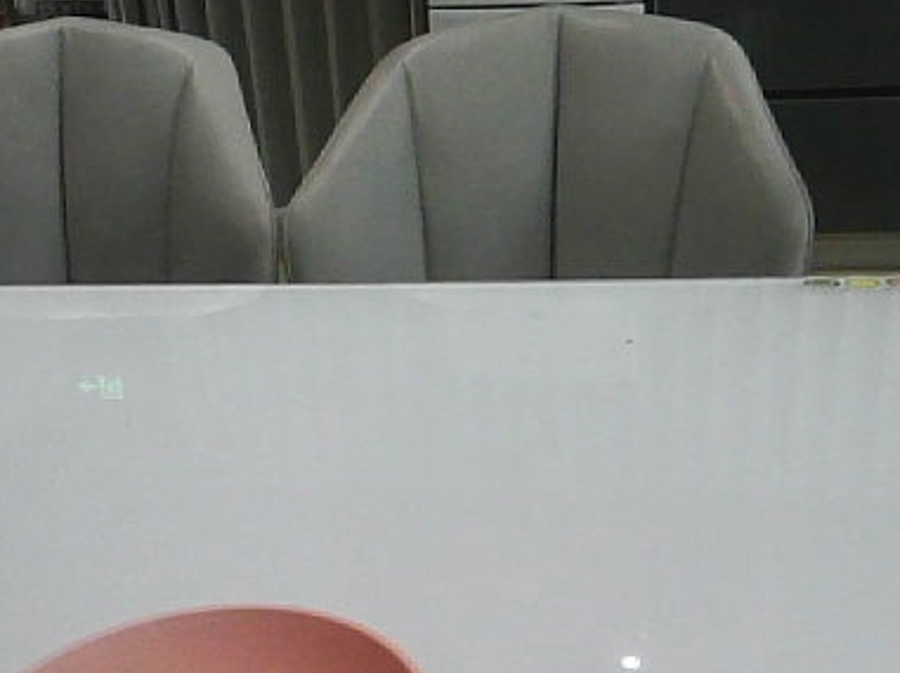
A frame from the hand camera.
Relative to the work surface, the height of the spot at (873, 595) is 0 inches.
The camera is 11 inches above the work surface.
